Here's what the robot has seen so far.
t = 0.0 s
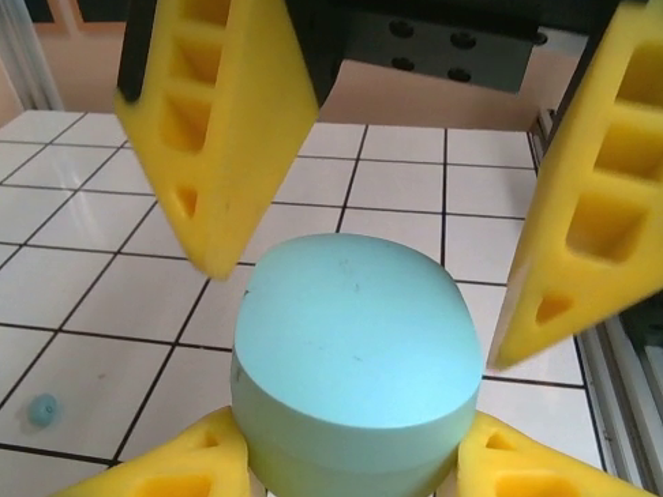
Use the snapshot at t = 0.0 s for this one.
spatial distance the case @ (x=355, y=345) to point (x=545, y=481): 0.031 metres
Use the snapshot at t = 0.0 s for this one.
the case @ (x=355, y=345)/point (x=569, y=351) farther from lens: point (x=569, y=351)
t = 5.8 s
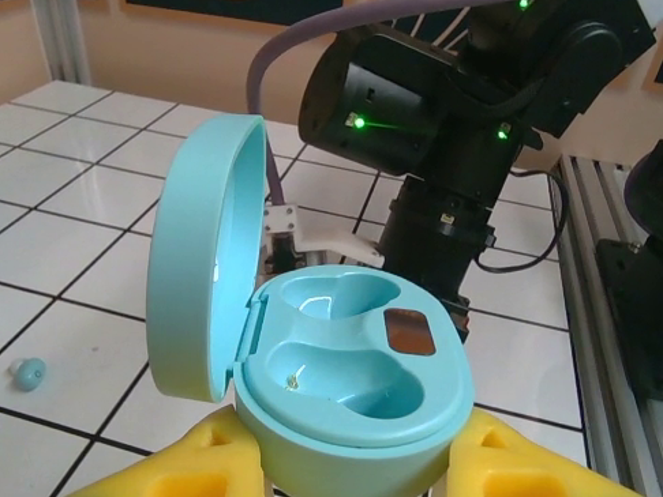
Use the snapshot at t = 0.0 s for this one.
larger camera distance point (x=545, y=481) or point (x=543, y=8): point (x=543, y=8)
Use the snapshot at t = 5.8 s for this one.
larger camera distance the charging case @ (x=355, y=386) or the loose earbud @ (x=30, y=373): the loose earbud
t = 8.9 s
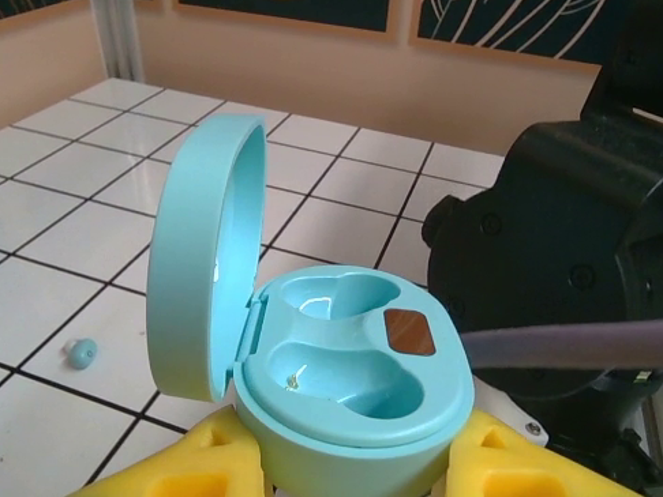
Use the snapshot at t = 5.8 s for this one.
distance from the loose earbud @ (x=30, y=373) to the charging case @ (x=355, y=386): 0.330 metres
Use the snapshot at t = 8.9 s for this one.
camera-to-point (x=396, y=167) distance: 0.643 metres
